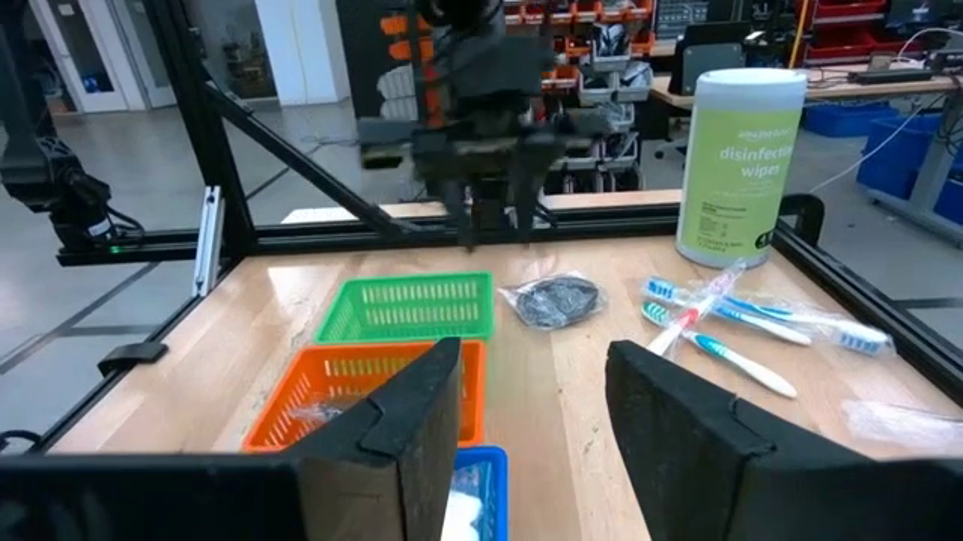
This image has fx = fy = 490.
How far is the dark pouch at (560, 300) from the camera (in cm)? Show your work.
Real size ≈ 9.5 cm
Endpoints: (516, 312), (599, 291)
Size in pixels = √((599 − 516)² + (312 − 291)²) = 86 px
Depth = focal length × real size / size in pixels = 490 × 9.5 / 86 = 54.1 cm
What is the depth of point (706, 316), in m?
0.487
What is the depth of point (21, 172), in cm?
61.6
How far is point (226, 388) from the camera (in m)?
0.443
